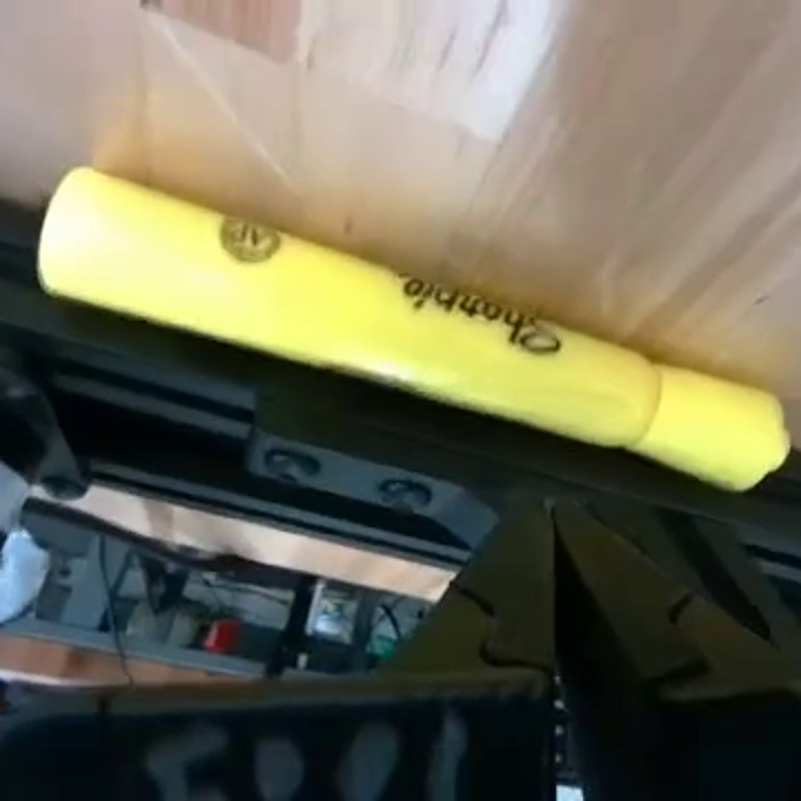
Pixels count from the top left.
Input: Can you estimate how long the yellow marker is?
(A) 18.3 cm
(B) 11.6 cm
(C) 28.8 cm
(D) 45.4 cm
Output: B
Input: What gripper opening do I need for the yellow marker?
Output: 1.6 cm
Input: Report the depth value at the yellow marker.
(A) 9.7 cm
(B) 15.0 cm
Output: A
